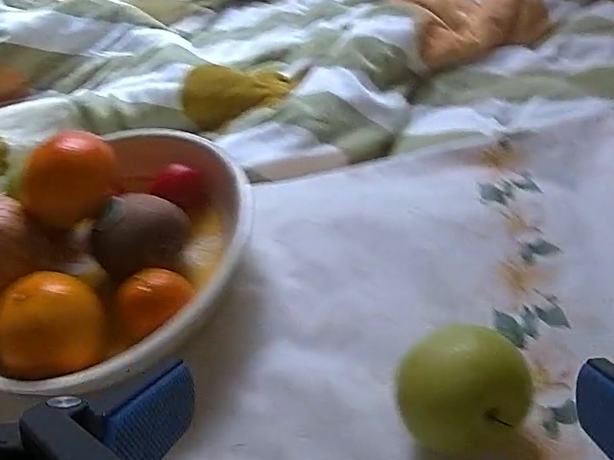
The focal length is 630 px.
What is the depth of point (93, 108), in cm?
77.5
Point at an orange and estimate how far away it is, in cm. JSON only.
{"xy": [51, 323], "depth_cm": 25.7}
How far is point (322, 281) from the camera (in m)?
0.323
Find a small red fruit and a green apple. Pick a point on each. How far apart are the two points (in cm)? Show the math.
Small red fruit: at (177, 183), depth ≈ 35.6 cm
Green apple: at (463, 384), depth ≈ 22.1 cm
Offset across the image ≈ 16.9 cm
Depth offset = 35.6 − 22.1 = 13.5 cm
Distance = √(offset across the image² + depth offset²) = √(16.9² + 13.5²) = 21.6 cm
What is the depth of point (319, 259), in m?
0.335
